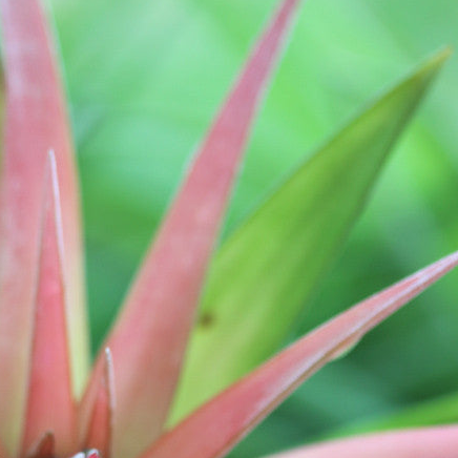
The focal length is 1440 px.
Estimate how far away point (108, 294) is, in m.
0.329
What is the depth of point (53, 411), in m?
0.222
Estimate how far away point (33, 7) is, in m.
0.232
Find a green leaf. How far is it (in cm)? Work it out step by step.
Position in the image: (291, 246)
Edge pixels: (172, 416), (441, 53)
Size in pixels = √((441 - 172)² + (416 - 53)²) = 452 px
Actual size ≈ 7.8 cm
Distance = focal length · actual size / size in pixels = 1440 · 7.8 / 452 = 24.8 cm
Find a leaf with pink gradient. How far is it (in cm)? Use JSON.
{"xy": [189, 245], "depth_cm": 22.8}
